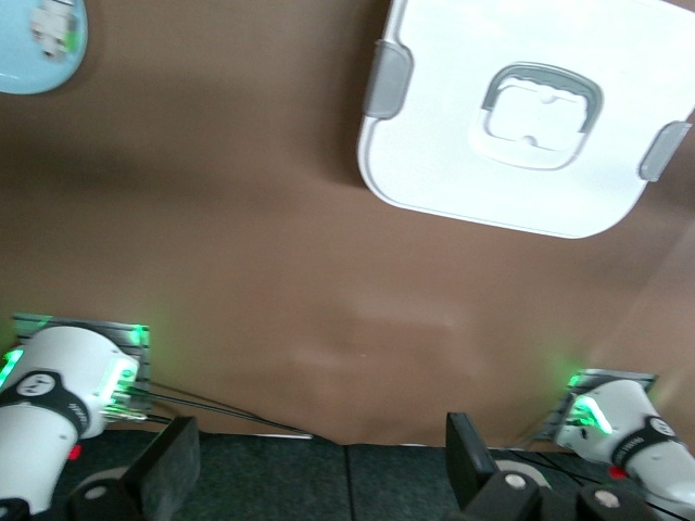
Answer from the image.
- Is the surface at (507,348) more in the foreground than the surface at (455,212)? True or false?
- false
- What is the depth value of the surface at (466,290)?
- around 28.5 inches
- As seen in the photo, which lies farther from the camera: the surface at (349,280) or the surface at (319,126)?
- the surface at (349,280)
